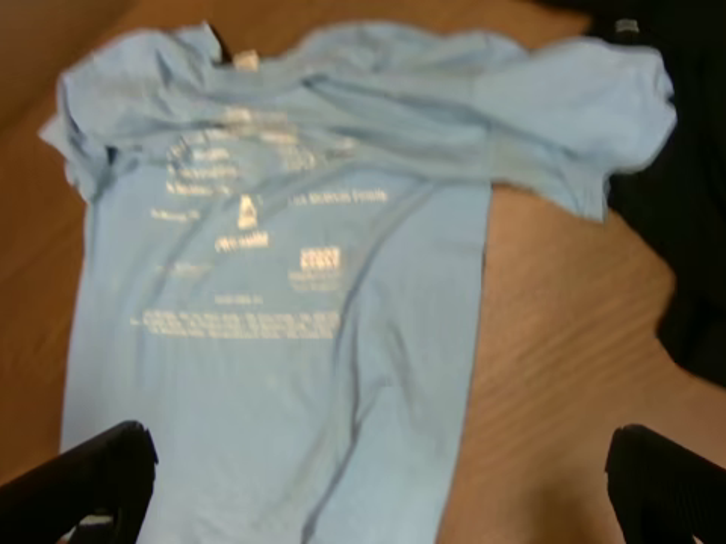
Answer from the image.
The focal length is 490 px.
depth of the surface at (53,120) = 57 centimeters
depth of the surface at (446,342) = 43 centimeters
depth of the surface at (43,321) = 61 centimeters
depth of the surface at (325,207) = 48 centimeters
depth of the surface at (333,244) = 47 centimeters
